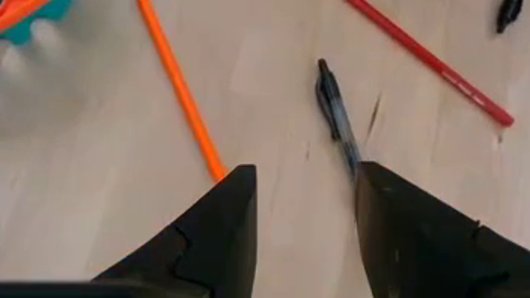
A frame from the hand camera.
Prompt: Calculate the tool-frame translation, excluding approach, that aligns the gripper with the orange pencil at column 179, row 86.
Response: 56 mm to the left, 41 mm down

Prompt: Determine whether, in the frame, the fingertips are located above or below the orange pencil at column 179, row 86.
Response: below

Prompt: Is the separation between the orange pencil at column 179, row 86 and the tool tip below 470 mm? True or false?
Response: true

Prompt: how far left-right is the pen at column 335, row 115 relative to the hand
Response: 43 mm to the right

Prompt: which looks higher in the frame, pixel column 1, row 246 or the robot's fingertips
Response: the robot's fingertips

